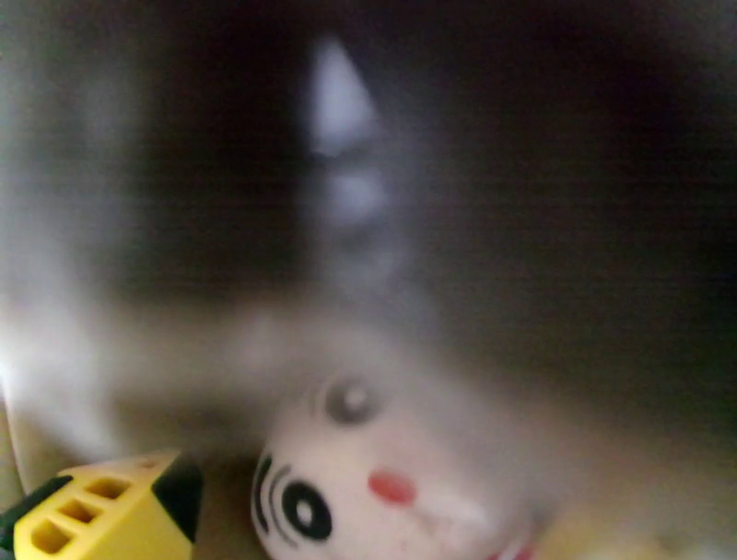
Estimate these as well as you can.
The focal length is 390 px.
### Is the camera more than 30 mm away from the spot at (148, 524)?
Yes.

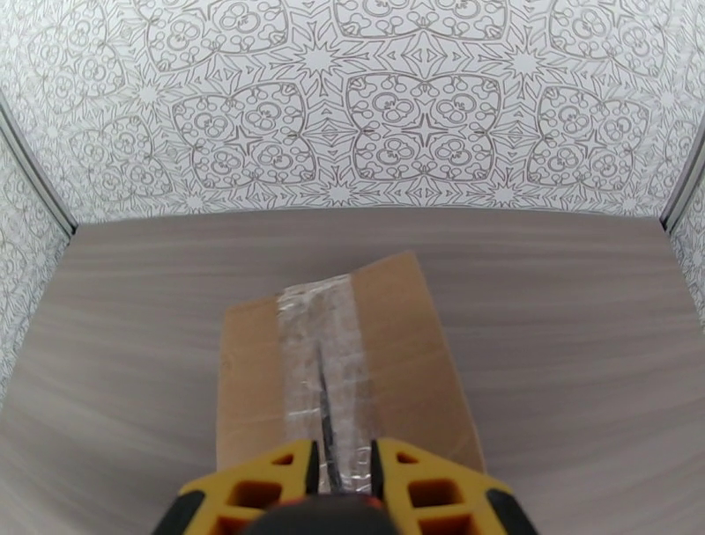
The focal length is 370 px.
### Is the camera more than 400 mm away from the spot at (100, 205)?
Yes.

